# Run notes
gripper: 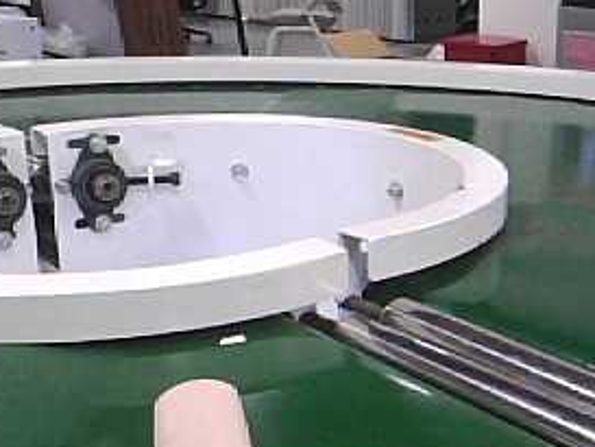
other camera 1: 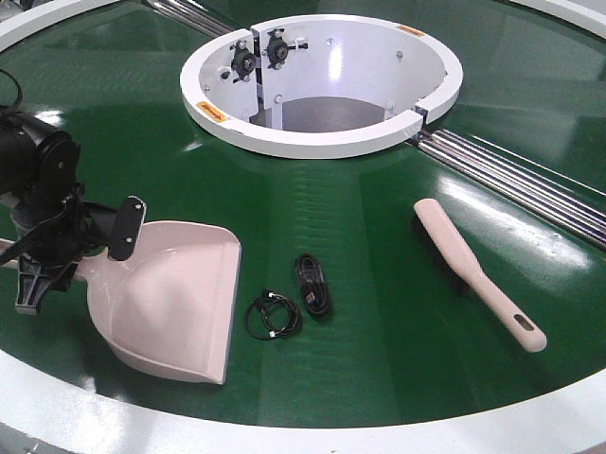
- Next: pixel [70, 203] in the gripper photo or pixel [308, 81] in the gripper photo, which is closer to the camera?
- Pixel [70, 203] in the gripper photo is the nearer one.
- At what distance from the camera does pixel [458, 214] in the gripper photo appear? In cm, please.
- Roughly 81.4cm from the viewpoint.
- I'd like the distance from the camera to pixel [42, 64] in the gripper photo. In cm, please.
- About 174.6cm from the camera.
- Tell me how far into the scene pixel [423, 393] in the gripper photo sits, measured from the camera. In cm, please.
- Roughly 60.0cm.
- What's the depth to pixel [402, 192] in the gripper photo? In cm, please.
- Around 113.0cm.
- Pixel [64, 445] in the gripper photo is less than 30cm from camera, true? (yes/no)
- No.
